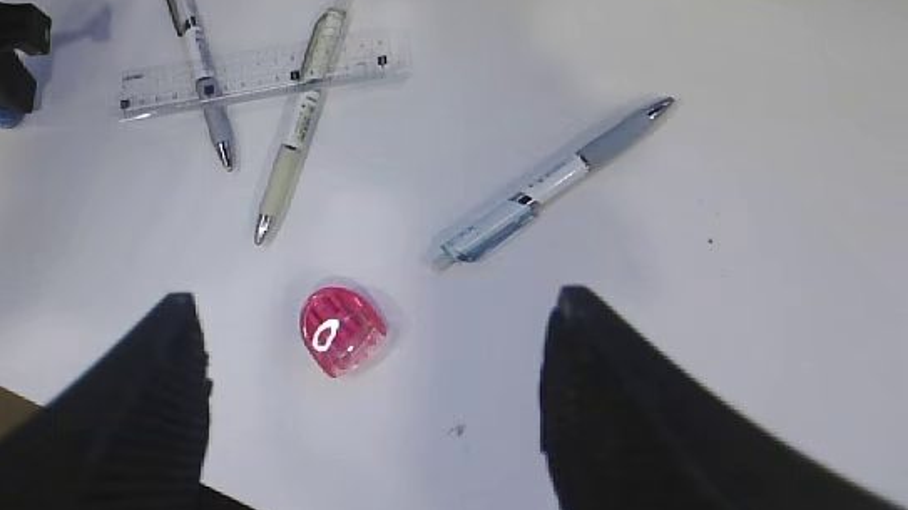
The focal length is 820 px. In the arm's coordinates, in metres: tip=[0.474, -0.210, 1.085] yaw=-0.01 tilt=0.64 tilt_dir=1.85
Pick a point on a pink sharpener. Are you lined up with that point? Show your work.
Pink sharpener: at (345, 333)
Going straight down, the gripper lands at: (481, 298)
Offset right in the image ~ -0.066 m
Offset up in the image ~ -0.017 m
Image right, in the arm's axes = (cos(yaw), sin(yaw)) = (cos(-0.01), sin(-0.01)) = (1.000, -0.010)
Image up, in the arm's axes = (-sin(yaw), cos(yaw)) = (0.010, 1.000)
Move = offset right * image right + offset up * image up = -0.066 * (1.000, -0.010) + (-0.017) * (0.010, 1.000) = (-0.066, -0.016) m
Goal = tip + move = (0.474, -0.210) + (-0.066, -0.016) = (0.408, -0.226) m
Distance to move = sqrt((-0.066)**2 + (-0.016)**2) = 0.068 m
Lined up (within 0.02 m)? 0.068 >= 0.02, so no
